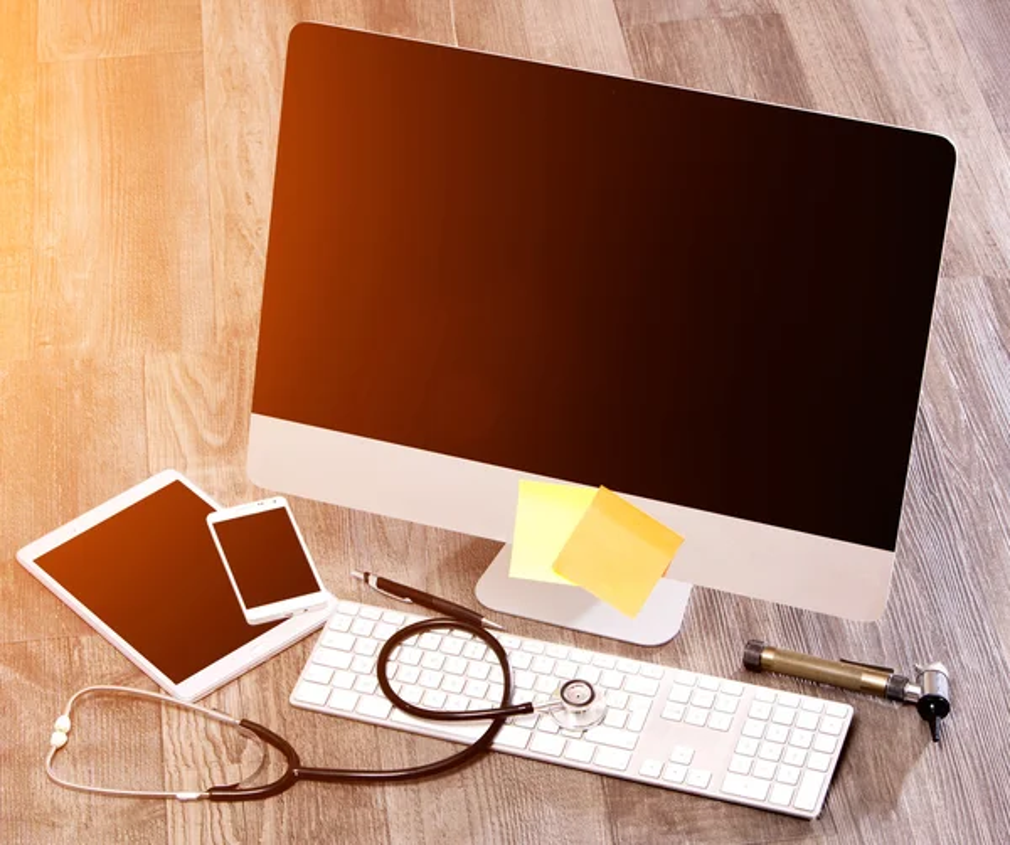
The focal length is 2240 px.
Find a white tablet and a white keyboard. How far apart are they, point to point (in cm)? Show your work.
White tablet: pixel (159, 588), depth ≈ 194.1 cm
White keyboard: pixel (630, 733), depth ≈ 183.4 cm
Difference across the image ≈ 41.8 cm
Depth difference = 194.1 - 183.4 = 10.7 cm
Straight-line distance = √(difference across the image² + depth difference²) = √(41.8² + 10.7²) = 43.1 cm
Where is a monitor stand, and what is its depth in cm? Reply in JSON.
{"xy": [583, 605], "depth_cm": 195.2}
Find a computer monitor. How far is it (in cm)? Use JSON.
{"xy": [598, 317], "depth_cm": 180.7}
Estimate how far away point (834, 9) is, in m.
2.862
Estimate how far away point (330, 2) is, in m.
2.913
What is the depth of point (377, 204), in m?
1.827
